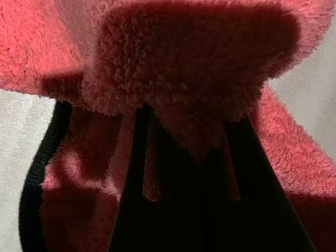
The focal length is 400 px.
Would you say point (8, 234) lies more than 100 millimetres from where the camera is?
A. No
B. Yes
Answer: B.
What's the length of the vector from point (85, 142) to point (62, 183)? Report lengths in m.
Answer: 0.015 metres.
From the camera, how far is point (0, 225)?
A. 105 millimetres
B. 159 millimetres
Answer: B.
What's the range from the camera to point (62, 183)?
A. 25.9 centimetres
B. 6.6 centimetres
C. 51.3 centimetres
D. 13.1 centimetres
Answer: D.
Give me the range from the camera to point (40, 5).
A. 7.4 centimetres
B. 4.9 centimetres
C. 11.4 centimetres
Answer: C.
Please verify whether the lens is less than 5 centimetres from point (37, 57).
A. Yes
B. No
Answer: B.
